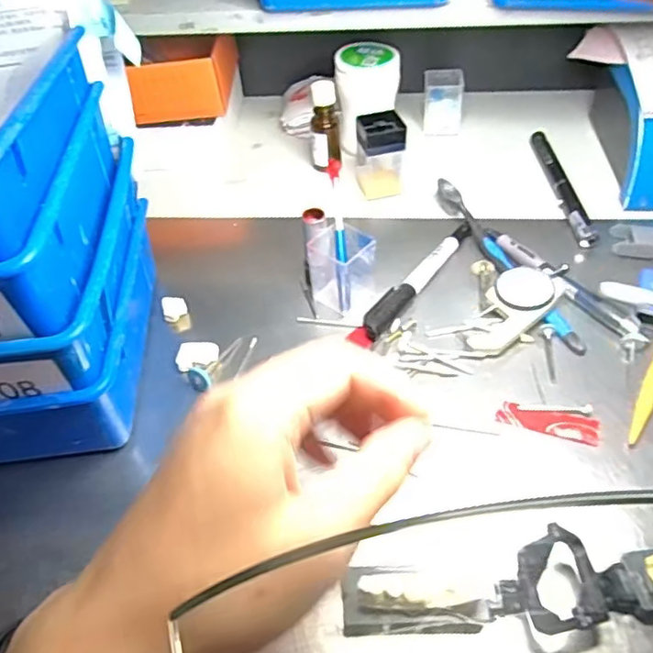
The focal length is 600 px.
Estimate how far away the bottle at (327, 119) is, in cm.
51.2
